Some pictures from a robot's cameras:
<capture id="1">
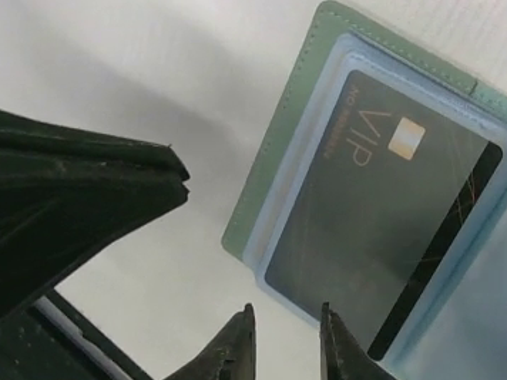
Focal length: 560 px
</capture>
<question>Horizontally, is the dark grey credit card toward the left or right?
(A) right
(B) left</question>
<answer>(A) right</answer>
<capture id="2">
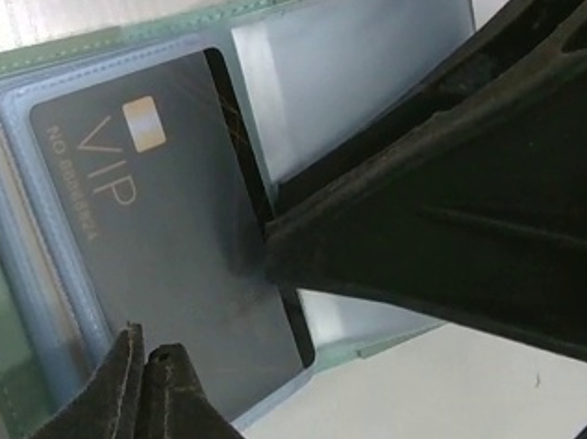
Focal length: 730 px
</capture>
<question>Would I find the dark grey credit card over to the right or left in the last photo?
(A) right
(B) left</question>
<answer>(B) left</answer>
